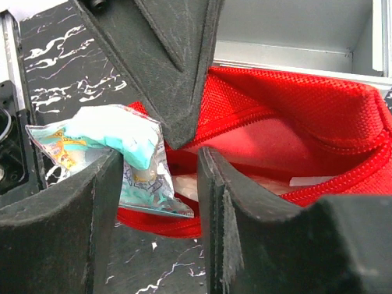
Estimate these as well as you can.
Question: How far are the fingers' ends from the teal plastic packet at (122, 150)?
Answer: About 2.4cm.

